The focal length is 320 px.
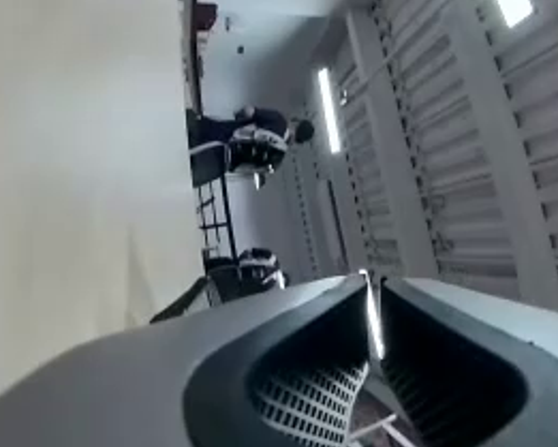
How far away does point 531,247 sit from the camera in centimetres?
197.2

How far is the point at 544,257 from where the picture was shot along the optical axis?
76.98 inches

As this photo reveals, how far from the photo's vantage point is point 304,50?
4.389 m

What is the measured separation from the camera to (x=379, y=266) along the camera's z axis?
15.959 ft

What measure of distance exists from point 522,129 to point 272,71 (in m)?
3.811

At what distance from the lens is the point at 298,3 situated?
3412 mm

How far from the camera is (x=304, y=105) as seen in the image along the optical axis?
4962mm

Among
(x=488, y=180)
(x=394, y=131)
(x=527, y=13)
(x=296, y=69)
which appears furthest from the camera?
(x=296, y=69)

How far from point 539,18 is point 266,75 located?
3995 millimetres

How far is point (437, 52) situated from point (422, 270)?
244.3cm

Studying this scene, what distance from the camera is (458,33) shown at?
6.570 feet

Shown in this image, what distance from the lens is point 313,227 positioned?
4982mm

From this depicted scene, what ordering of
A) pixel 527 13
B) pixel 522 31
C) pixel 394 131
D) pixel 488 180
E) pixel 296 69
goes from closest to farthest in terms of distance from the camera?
pixel 527 13 → pixel 522 31 → pixel 488 180 → pixel 394 131 → pixel 296 69

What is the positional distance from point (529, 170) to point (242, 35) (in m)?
3.896

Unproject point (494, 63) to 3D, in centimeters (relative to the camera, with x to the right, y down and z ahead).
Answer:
(171.6, -124.0, 196.4)

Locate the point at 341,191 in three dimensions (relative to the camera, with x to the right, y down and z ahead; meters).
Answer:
(0.920, -0.466, 4.851)

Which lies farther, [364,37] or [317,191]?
[317,191]

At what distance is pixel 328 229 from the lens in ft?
15.829

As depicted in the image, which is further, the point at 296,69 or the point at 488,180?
the point at 296,69

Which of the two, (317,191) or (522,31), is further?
(317,191)

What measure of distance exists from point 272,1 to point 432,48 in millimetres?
2068

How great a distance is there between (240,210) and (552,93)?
179.71 inches

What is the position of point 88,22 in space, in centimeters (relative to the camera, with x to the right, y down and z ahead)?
(-11.1, -9.8, 15.0)
